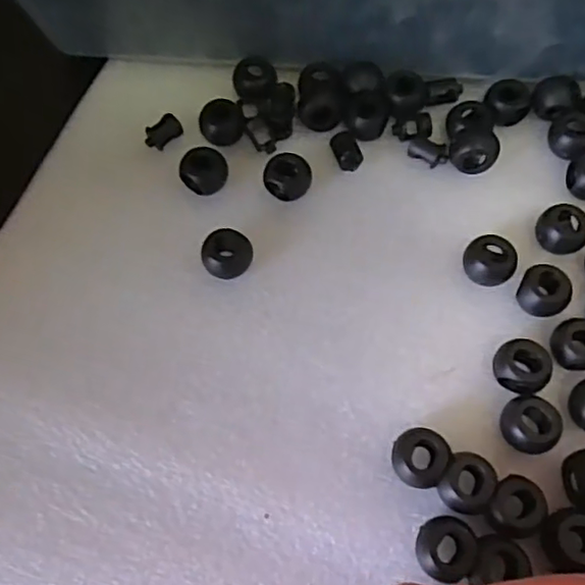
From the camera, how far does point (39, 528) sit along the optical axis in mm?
210

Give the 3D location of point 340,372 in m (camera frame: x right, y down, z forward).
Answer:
(0.018, 0.029, 0.224)

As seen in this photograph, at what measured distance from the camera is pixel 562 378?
21.7 centimetres

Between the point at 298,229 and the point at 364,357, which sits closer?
the point at 364,357

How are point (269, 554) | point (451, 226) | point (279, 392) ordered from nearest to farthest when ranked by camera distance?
point (269, 554), point (279, 392), point (451, 226)

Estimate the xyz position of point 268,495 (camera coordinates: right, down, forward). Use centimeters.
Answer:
(-0.8, 6.8, 20.6)

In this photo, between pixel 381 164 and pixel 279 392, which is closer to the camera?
pixel 279 392

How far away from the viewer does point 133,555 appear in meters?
0.20

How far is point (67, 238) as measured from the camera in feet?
0.88

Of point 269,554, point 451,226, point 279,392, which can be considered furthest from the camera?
point 451,226

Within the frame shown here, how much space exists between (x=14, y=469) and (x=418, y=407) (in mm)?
147

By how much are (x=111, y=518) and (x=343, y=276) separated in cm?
12.1

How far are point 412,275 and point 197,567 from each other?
130mm

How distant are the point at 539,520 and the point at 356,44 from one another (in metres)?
0.20

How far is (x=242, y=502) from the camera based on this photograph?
0.21 m

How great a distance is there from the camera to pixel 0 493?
218mm

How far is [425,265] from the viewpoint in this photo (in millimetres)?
243

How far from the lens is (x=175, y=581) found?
7.72 inches

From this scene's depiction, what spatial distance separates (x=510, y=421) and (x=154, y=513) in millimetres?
123

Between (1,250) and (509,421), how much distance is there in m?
0.22

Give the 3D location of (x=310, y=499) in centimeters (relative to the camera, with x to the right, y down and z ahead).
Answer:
(0.6, 6.9, 20.5)

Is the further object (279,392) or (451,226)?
(451,226)

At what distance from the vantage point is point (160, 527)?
205 millimetres
